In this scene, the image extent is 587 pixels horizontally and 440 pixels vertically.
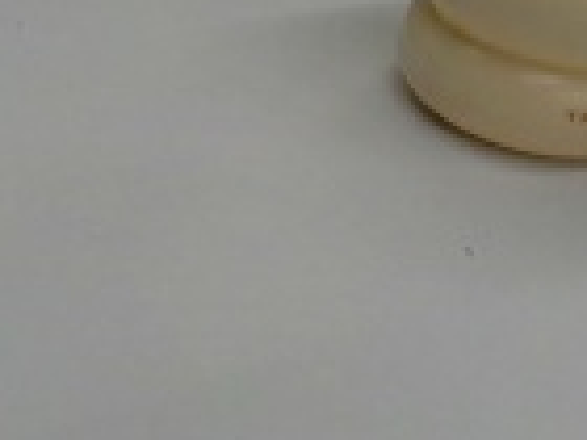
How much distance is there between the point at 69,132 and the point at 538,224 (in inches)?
5.95

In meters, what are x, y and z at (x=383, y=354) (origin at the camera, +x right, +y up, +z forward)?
(0.022, -0.034, 0.230)

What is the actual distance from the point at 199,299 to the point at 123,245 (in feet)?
0.099

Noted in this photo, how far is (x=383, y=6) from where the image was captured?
0.413m

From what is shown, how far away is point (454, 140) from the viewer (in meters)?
0.323

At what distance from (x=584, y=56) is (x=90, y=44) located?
0.177 metres

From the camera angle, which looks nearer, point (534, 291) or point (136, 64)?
point (534, 291)

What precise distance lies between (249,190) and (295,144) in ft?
0.107

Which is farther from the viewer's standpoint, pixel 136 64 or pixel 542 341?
pixel 136 64

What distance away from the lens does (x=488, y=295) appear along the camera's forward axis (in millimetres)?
255

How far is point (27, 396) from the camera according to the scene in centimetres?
20.3

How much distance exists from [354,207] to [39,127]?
0.348 ft

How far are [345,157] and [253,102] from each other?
0.044 m

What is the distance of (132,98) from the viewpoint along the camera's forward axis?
1.047 feet

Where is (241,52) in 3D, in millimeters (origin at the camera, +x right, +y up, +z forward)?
(-21, 64, 357)

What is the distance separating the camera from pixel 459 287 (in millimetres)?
256

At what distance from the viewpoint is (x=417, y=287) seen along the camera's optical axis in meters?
0.254

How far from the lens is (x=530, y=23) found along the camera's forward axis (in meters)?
0.287

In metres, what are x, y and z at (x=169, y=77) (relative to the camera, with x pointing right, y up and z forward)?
(-0.046, 0.052, 0.334)

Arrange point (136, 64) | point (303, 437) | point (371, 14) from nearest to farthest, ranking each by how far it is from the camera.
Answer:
point (303, 437)
point (136, 64)
point (371, 14)

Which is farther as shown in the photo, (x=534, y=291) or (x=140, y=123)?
(x=140, y=123)

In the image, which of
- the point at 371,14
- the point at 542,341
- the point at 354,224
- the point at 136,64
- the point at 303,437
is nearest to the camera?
the point at 303,437

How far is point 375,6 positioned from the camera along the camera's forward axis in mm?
411
